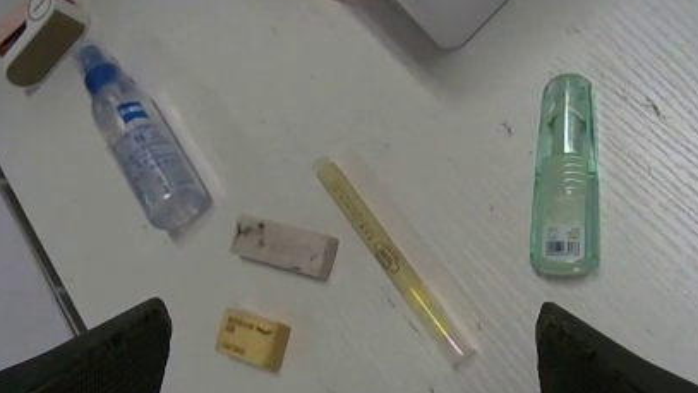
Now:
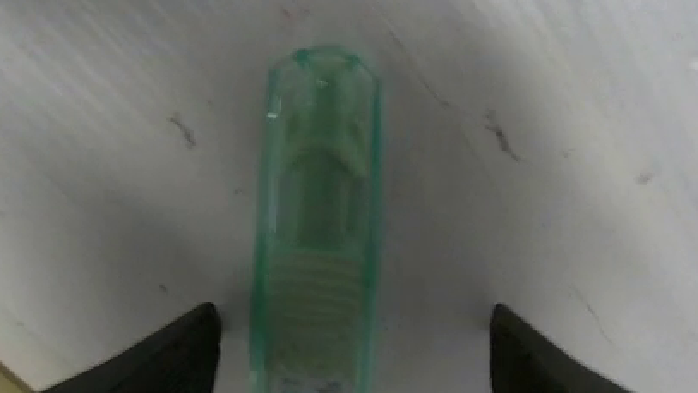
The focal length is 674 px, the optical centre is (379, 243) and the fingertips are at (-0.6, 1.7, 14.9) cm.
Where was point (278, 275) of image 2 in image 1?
[546, 170]
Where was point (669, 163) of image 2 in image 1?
out of view
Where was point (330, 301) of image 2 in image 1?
[573, 181]
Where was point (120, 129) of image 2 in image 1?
[480, 133]
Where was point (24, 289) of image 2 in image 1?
[425, 216]
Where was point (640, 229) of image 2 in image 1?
out of view
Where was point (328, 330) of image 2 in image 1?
[572, 196]
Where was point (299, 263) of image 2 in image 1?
[556, 163]
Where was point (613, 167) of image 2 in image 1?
out of view
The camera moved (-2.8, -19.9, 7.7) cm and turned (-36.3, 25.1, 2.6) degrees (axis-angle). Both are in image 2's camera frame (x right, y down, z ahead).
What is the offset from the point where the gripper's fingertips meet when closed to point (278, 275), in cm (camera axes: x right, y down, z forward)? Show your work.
In image 1: (546, 170)
Lens distortion: small
Without the rotation = (546, 170) rotated by (36.3, -25.1, -2.6) degrees = (222, -381)
Parallax in y = -381 - 275 = -656 px
Pixels from centre = -381 - 243 = -624 px
Depth = (focal length × move down - pixels from centre × move ahead) / parallax = (674 × (-19.9) - (-624) × 7.7) / (-656) = (-13412.6 - (-4804.8)) / (-656) = -8607.8 / (-656) = 13.1 cm
Right of the camera = (x - centre x) × depth / focal length = (278 - 379) × 13.1 / 674 = -2.0 cm
Down from the camera = (y - centre y) × depth / focal length = (275 - 243) × 13.1 / 674 = 0.6 cm
Offset = (right, down, depth) - fingertips = (-2.0, 0.6, 13.1) - (-0.6, 1.7, 14.9) = (-1.4, -1.1, -1.8) cm
Would the fingertips close on that exact spot? no
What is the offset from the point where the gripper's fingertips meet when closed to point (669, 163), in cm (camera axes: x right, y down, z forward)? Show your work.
In image 1: out of view, so can't triangulate
Depth by eye ≈ 13.4 cm
Right of the camera = (x - centre x) × depth / focal length = (669 - 379) × 13.4 / 674 = 5.8 cm
Down from the camera = (y - centre y) × depth / focal length = (163 - 243) × 13.4 / 674 = -1.6 cm
Offset = (right, down, depth) - fingertips = (5.8, -1.6, 13.4) - (-0.6, 1.7, 14.9) = (6.4, -3.3, -1.5) cm
Would the fingertips close on that exact spot? no
